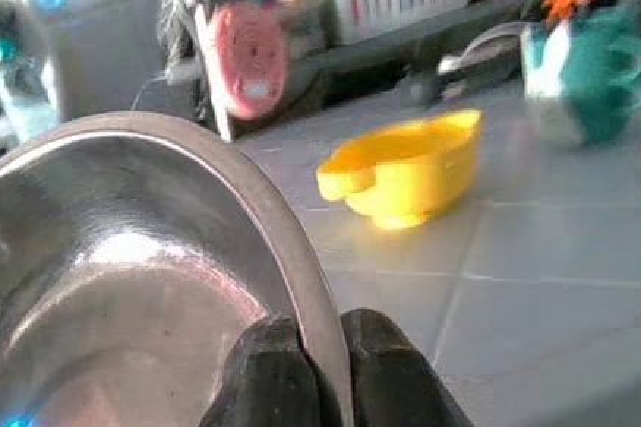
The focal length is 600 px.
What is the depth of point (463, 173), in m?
0.410
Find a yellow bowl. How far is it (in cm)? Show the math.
Pixel: (400, 173)
Edge pixels: (321, 193), (476, 160)
Size in pixels = √((476 - 321)² + (193 - 160)²) = 158 px
Actual size ≈ 11.1 cm
Depth = focal length × actual size / size in pixels = 600 × 11.1 / 158 = 42.2 cm
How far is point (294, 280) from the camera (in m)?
0.086
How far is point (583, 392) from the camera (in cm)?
24.3
